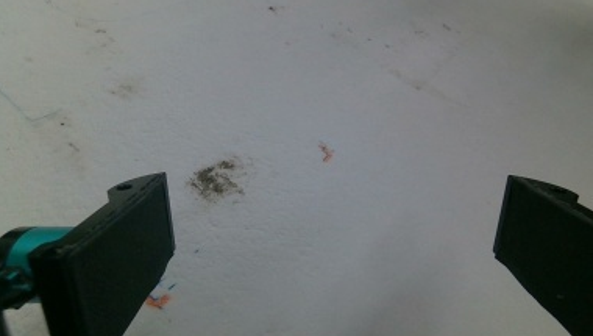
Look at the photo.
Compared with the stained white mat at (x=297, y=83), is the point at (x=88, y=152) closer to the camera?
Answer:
Yes
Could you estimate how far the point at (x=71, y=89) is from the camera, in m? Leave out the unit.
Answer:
0.170
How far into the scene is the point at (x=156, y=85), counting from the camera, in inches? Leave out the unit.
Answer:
7.2
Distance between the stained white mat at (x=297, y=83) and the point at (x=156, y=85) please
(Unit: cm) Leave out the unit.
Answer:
7.8
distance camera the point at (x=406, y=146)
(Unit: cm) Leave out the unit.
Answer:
18.7
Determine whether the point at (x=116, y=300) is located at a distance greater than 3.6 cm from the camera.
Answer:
Yes
